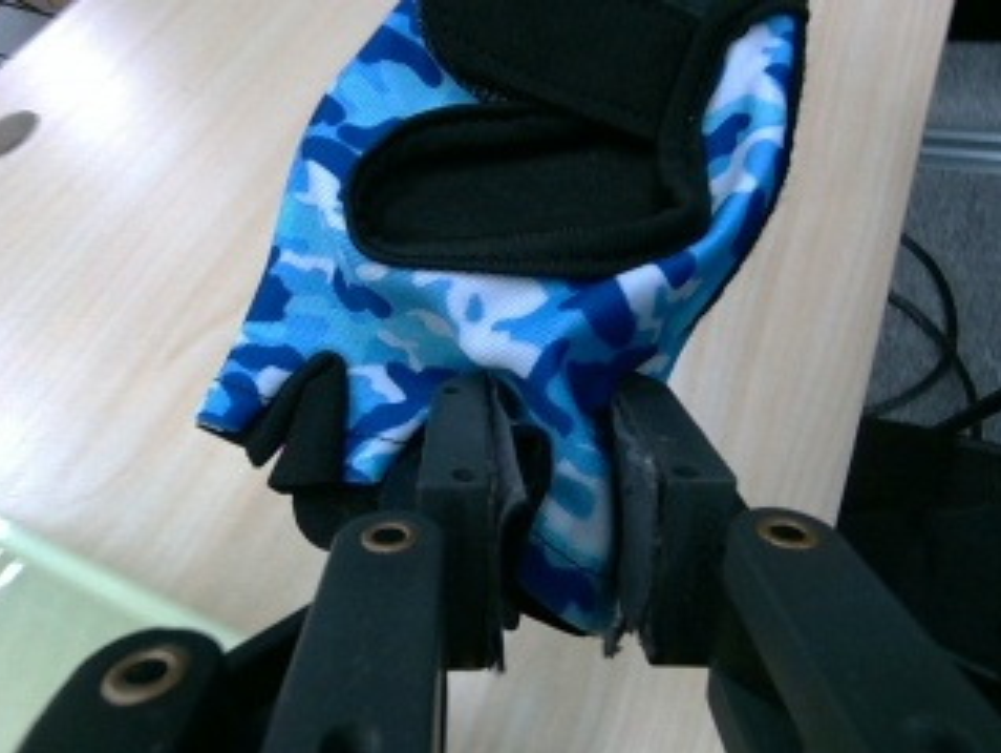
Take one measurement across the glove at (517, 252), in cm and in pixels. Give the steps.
Real span ≈ 6.1 cm
Edge pixels: (295, 167), (695, 320)
Span in the image = sqrt((695 - 295)^2 + (320 - 167)^2) = 428 px
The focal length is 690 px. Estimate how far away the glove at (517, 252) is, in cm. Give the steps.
Distance = focal length * real span / span in the image = 690 * 6.1 / 428 = 9.8 cm
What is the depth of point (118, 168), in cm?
38.4
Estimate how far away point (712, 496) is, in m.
0.07
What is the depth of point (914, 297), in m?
0.90
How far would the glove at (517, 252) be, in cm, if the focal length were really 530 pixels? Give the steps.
Distance = focal length * real span / span in the image = 530 * 6.1 / 428 = 7.6 cm
